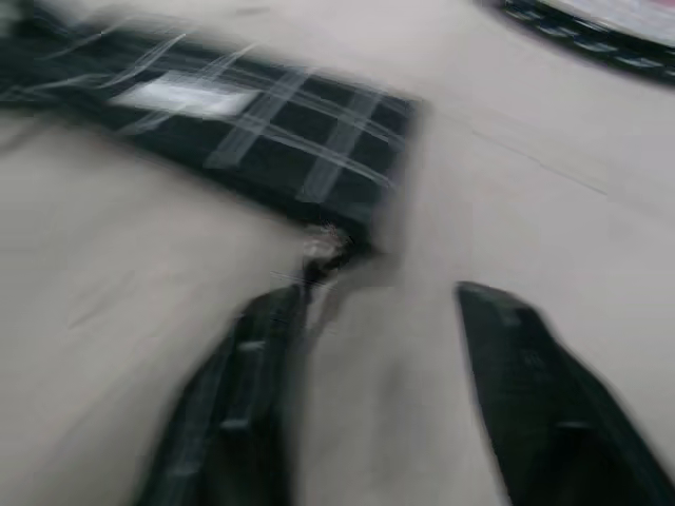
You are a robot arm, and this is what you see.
Between the surface at (341, 306) and the surface at (592, 51), the one lying at greater depth is the surface at (592, 51).
Along the camera's viewing axis, the surface at (461, 118) is 24.0 cm out.
Measured from the camera, the surface at (641, 23) is 28.3 cm away.
Relative to the camera, the surface at (366, 162) sits at a depth of 17.7 cm.
The distance from the camera to the surface at (559, 161) is 22.7 cm.
Seen from the camera, the surface at (522, 141) lies at a depth of 23.4 cm.
The distance from the surface at (461, 118) to the surface at (641, 23) is 16.5 cm.
